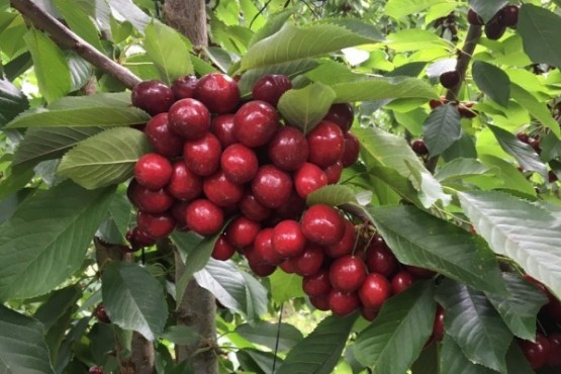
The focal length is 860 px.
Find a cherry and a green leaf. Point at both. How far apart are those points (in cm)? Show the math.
Cherry: pixel (255, 123), depth ≈ 48.6 cm
Green leaf: pixel (82, 117), depth ≈ 50.2 cm
Difference across the image ≈ 10.1 cm
Depth difference = 50.2 − 48.6 = 1.6 cm
Distance = √(difference across the image² + depth difference²) = √(10.1² + 1.6²) = 10.2 cm
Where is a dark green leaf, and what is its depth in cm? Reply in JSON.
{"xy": [438, 247], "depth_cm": 48.3}
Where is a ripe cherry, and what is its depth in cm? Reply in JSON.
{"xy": [153, 97], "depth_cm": 51.8}
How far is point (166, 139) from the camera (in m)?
0.51
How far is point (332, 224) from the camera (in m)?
0.49
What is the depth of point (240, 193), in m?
0.51
